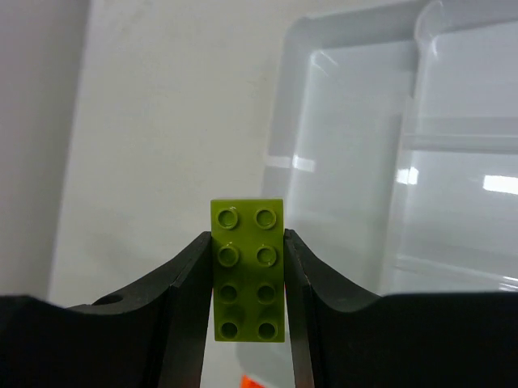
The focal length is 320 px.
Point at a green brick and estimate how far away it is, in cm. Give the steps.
Location: (247, 226)
Endpoints: (247, 200), (248, 341)
Span in the image = sqrt((248 - 247)^2 + (341 - 200)^2) = 141 px
Real span ≈ 6.0 cm
Distance from the camera = focal length * real span / span in the image = 320 * 6.0 / 141 = 13.6 cm
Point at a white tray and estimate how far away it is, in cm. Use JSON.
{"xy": [392, 157], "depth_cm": 22.3}
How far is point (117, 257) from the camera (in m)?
0.412
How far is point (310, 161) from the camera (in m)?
0.261
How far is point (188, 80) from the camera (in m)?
0.358
